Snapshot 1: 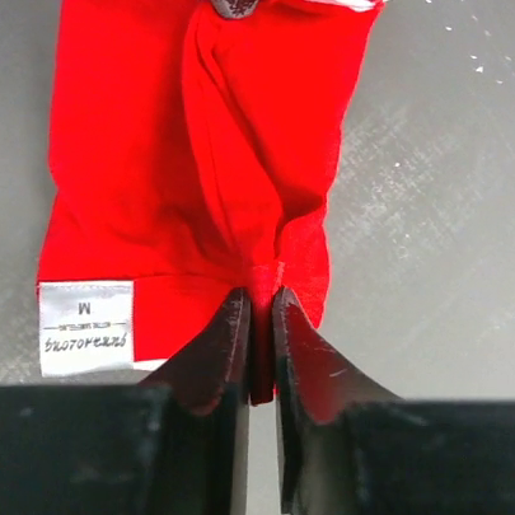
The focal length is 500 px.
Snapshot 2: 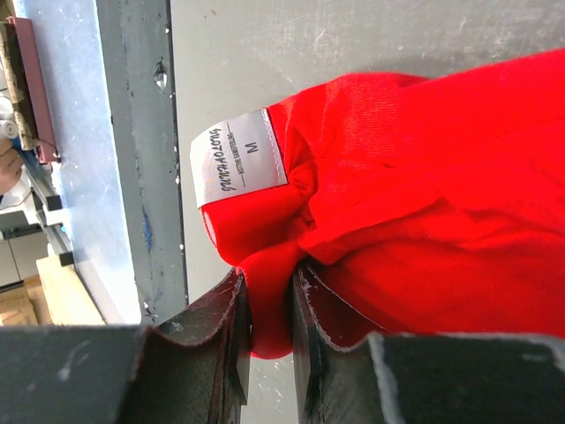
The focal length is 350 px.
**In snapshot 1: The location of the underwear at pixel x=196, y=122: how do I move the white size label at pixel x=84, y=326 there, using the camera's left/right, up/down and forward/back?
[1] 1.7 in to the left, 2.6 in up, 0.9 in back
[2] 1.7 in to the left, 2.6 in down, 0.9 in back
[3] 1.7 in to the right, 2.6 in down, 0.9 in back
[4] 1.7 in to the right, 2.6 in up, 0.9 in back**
4

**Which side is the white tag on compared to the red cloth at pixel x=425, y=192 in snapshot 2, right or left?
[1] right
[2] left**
2

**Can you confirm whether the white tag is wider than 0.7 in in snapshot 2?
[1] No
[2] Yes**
2

